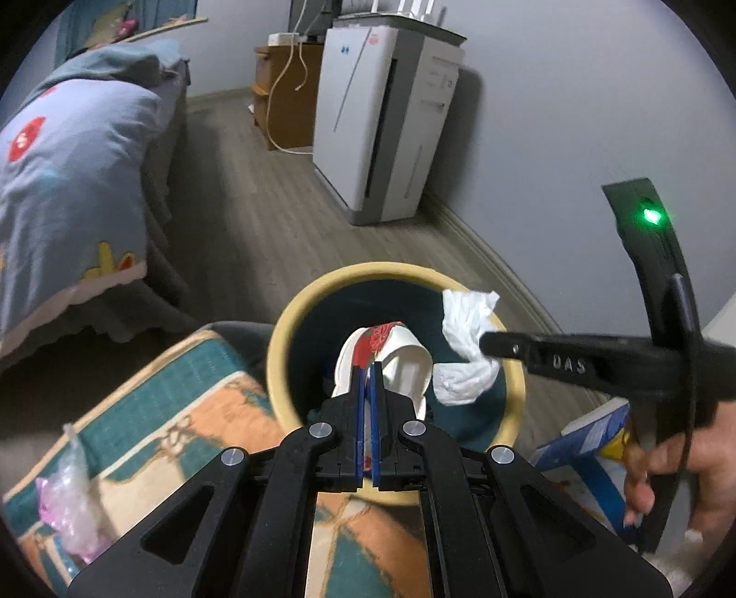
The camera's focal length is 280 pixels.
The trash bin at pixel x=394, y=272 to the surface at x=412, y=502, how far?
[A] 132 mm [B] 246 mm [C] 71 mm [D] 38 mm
[B] 246 mm
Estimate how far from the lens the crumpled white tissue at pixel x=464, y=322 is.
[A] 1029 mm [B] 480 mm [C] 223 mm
[C] 223 mm
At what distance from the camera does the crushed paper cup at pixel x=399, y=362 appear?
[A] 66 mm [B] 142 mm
[B] 142 mm
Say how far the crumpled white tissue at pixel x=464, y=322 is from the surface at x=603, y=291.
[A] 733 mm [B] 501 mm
[B] 501 mm
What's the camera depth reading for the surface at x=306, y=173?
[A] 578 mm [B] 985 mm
[B] 985 mm
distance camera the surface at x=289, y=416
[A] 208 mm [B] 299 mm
[A] 208 mm
